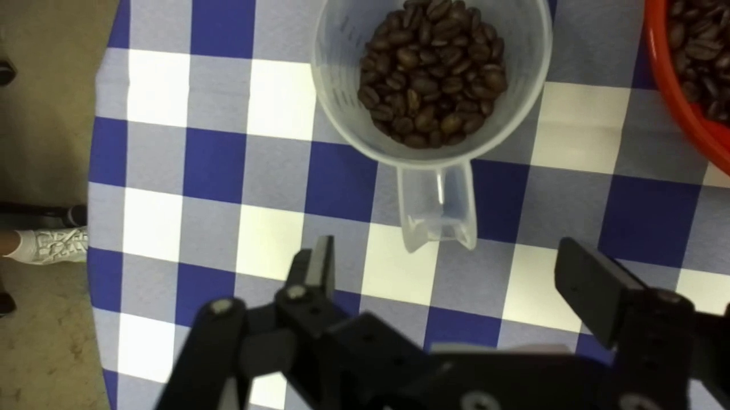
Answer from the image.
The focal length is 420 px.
Estimate the distance from the camera to point [191, 20].
a) 512 mm b) 249 mm
b)
How much farther away does the red bowl at [663, 68] sit than point [696, 335]?
a) 58 mm b) 127 mm c) 27 mm
a)
Can you tell me whether point [445, 123] or point [251, 204] is closer to the camera?
a) point [251, 204] b) point [445, 123]
b)
